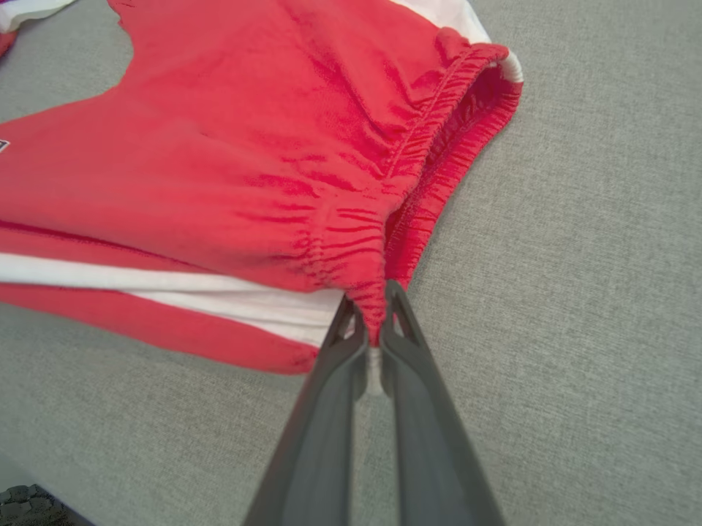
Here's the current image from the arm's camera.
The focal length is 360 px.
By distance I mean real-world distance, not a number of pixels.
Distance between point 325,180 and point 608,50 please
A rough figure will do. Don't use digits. twenty centimetres
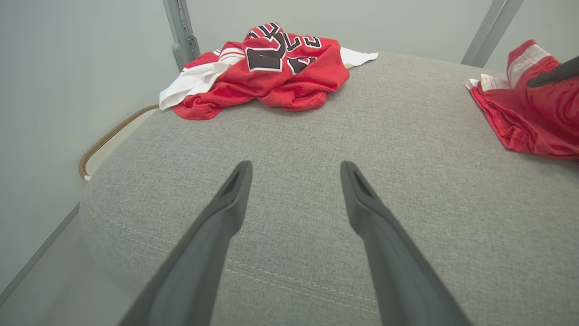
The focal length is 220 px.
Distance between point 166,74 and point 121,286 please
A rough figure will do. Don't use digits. seventy centimetres
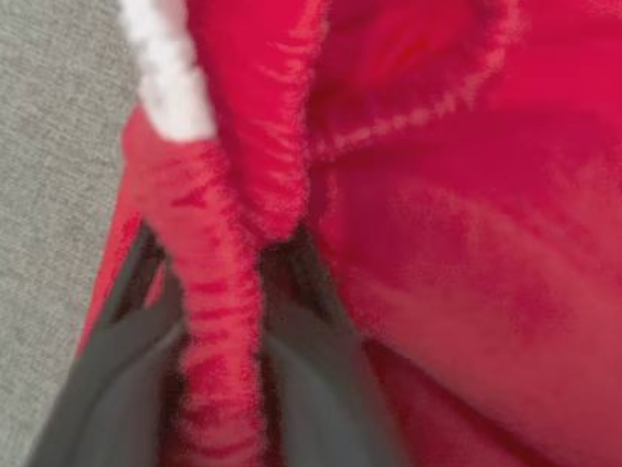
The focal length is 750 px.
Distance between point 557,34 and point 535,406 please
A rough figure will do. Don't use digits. seven centimetres
